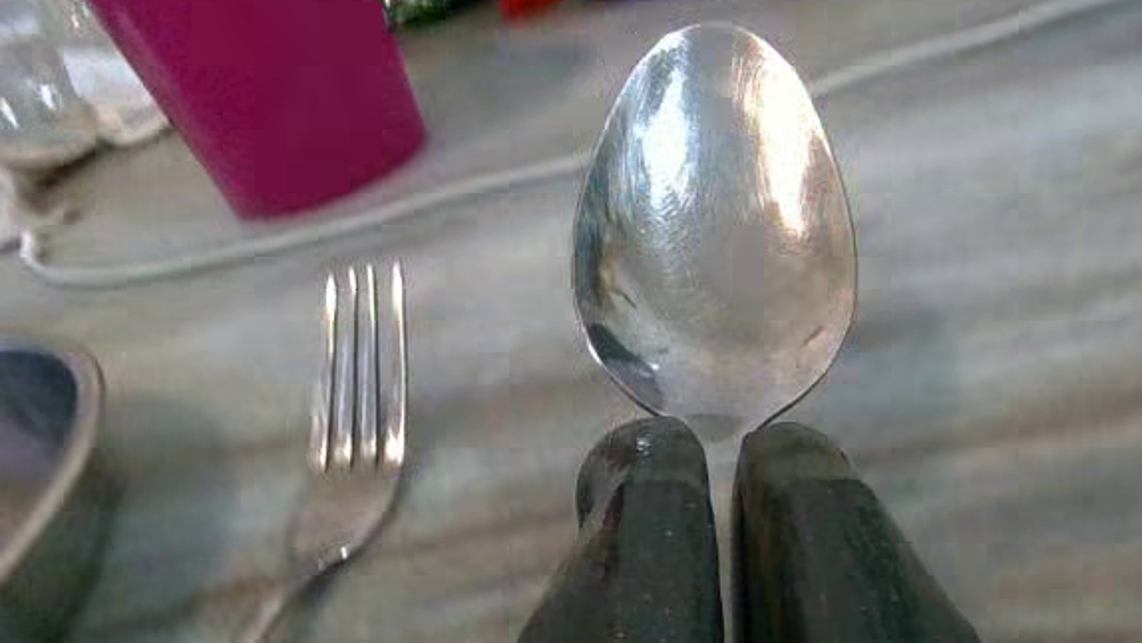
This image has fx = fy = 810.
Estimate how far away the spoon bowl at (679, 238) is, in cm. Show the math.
Real size ~ 4.3 cm
Opposite edges: (571, 262), (845, 203)
Size in the image = sqrt((845 - 571)**2 + (262 - 203)**2) = 280 px
Depth = focal length * real size / size in the image = 810 * 4.3 / 280 = 12.4 cm
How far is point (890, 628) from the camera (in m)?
0.06
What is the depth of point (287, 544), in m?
0.15
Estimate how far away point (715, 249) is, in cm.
12.0
